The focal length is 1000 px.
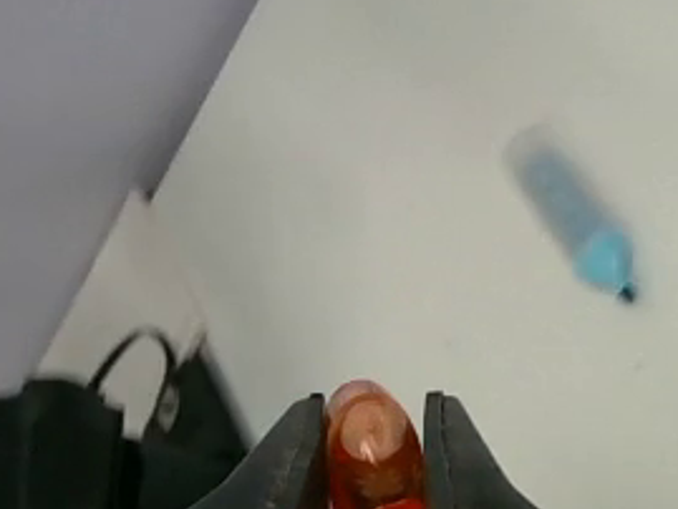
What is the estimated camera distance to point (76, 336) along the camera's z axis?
2.589 feet

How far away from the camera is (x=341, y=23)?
1.956ft

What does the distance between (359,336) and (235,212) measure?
0.168 m

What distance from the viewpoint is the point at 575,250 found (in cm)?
40.1

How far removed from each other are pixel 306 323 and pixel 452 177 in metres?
0.124

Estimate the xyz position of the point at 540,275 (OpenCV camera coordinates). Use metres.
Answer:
(0.086, 0.009, 0.417)

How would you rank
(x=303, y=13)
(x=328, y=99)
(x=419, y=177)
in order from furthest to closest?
(x=303, y=13), (x=328, y=99), (x=419, y=177)

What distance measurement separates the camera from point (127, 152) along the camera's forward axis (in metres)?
0.761

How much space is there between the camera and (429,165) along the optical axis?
19.53 inches

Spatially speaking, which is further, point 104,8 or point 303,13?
point 104,8

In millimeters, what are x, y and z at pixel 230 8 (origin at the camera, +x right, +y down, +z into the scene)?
(-76, -175, 725)

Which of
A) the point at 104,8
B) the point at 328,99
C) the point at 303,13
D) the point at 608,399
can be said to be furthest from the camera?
the point at 104,8

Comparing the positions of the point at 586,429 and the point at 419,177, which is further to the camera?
the point at 419,177

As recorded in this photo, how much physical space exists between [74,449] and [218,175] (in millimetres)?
250

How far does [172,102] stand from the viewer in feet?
2.459

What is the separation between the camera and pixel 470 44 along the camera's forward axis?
49.4cm

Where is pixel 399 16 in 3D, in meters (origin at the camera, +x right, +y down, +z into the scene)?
(0.034, -0.130, 0.550)

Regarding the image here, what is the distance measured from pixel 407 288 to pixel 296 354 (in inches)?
3.60

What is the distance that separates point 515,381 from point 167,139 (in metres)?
0.430

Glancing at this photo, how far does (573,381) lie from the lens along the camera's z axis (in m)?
0.389

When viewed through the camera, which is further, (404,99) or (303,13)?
(303,13)

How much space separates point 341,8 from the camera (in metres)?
0.601

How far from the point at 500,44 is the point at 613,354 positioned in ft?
0.570
